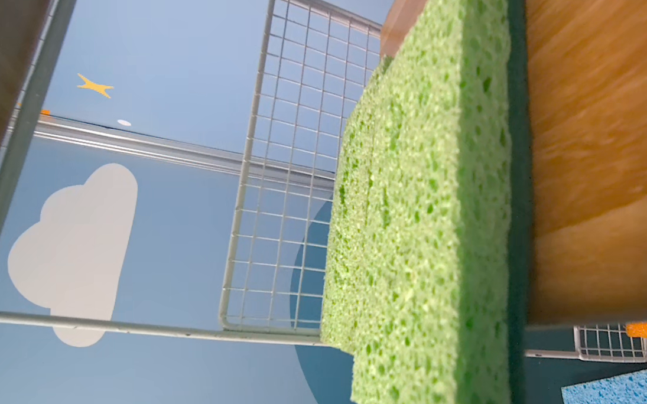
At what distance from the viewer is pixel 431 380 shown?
0.082 metres

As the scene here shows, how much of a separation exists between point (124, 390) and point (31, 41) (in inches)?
28.43

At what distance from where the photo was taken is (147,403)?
2.598 ft

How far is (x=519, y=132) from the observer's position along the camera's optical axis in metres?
0.090

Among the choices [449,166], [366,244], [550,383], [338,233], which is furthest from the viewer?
[550,383]

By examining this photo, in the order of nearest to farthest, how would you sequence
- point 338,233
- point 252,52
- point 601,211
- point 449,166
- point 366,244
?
1. point 601,211
2. point 449,166
3. point 366,244
4. point 338,233
5. point 252,52

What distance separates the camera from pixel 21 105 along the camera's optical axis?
212 mm

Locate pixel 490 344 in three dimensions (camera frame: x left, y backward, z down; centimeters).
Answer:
(-3.5, -7.6, 2.8)

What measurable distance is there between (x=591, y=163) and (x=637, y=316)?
0.029 meters

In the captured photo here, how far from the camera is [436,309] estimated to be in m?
0.085

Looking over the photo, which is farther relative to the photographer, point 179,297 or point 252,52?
point 179,297

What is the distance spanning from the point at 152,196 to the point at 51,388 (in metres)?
0.342

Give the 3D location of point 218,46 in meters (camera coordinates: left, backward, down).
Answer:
(0.124, -0.574, -0.186)

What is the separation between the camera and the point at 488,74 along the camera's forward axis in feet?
0.304

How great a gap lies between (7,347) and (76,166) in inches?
11.87

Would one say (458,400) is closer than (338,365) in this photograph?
Yes

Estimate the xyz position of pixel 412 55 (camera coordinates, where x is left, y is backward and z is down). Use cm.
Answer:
(-3.0, -12.7, -4.4)

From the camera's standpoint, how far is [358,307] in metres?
0.148

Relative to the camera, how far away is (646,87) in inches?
2.35

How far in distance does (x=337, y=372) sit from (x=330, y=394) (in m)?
0.042

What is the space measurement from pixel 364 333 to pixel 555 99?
0.301ft

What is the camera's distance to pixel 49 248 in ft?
2.714
